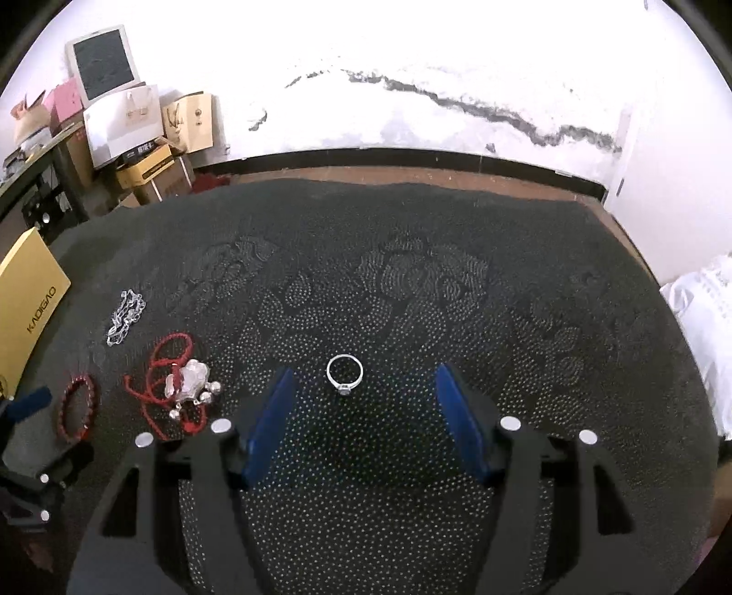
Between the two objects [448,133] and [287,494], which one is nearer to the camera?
[287,494]

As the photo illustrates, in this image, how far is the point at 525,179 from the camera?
1223mm

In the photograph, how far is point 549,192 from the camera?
1.167 metres

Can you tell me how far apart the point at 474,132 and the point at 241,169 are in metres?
1.317

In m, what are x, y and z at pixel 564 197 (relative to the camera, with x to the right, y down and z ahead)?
(1.044, -0.548, 1.148)

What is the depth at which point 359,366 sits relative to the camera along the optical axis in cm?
14.4

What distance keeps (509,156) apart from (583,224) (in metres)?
1.238

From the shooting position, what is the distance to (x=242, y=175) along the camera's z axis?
4.731ft

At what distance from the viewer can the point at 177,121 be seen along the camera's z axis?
1021 mm

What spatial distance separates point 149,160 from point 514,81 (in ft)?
5.782

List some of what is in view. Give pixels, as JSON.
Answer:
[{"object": "silver ring", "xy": [344, 372]}]

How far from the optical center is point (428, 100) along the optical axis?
1.048 metres

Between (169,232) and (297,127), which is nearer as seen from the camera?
(169,232)

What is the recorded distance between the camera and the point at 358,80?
101.5 cm

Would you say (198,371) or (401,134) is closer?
(198,371)

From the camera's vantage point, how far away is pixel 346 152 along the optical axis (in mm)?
1307

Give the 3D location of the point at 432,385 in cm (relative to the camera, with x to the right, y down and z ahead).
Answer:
(3.2, 4.3, 13.5)

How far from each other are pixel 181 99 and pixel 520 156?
5.926 feet
